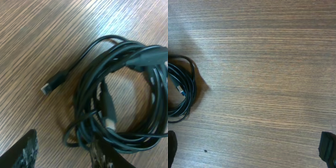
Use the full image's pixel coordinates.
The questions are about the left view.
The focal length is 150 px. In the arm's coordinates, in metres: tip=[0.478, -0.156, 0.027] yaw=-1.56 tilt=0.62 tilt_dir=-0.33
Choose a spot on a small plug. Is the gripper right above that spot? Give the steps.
Small plug: pixel (54, 85)
Going straight down, the gripper lands at: (53, 128)
Error right in the picture ~ -0.001 m
Error up in the picture ~ 0.037 m
Picture right, in the arm's axes = (cos(yaw), sin(yaw)) = (cos(-1.56), sin(-1.56)) = (0.011, -1.000)
Picture up, in the arm's axes = (-sin(yaw), cos(yaw)) = (1.000, 0.011)
Move = error right * picture right + error up * picture up = -0.001 * (0.011, -1.000) + 0.037 * (1.000, 0.011) = (0.037, 0.001) m
New position = tip + move = (0.478, -0.156) + (0.037, 0.001) = (0.515, -0.155) m
Length of the move = sqrt(0.037**2 + 0.001**2) = 0.037 m
Lined up (within 0.02 m)? 0.037 >= 0.02, so no
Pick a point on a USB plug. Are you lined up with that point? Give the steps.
USB plug: pixel (151, 55)
Going straight down, the gripper lands at: (53, 128)
Error right in the picture ~ 0.075 m
Error up in the picture ~ 0.061 m
Picture right, in the arm's axes = (cos(yaw), sin(yaw)) = (cos(-1.56), sin(-1.56)) = (0.011, -1.000)
Picture up, in the arm's axes = (-sin(yaw), cos(yaw)) = (1.000, 0.011)
Move = error right * picture right + error up * picture up = 0.075 * (0.011, -1.000) + 0.061 * (1.000, 0.011) = (0.062, -0.074) m
New position = tip + move = (0.478, -0.156) + (0.062, -0.074) = (0.540, -0.230) m
Length of the move = sqrt(0.062**2 + (-0.074)**2) = 0.097 m
Lined up (within 0.02 m)? 0.097 >= 0.02, so no
